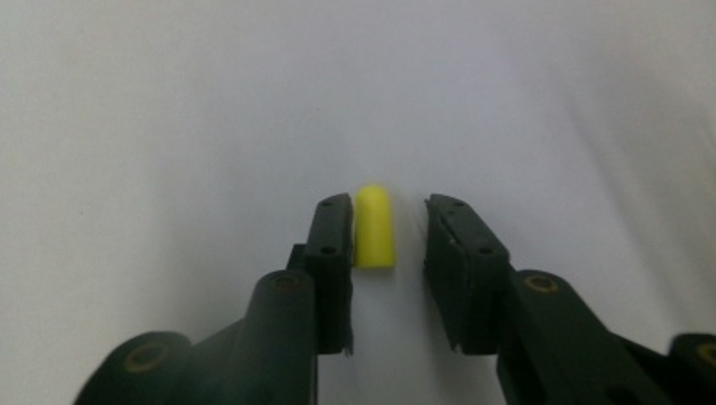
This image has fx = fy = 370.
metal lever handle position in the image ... no metal lever handle in this image
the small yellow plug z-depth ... 97 millimetres
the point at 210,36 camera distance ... 131 millimetres
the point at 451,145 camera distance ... 117 millimetres
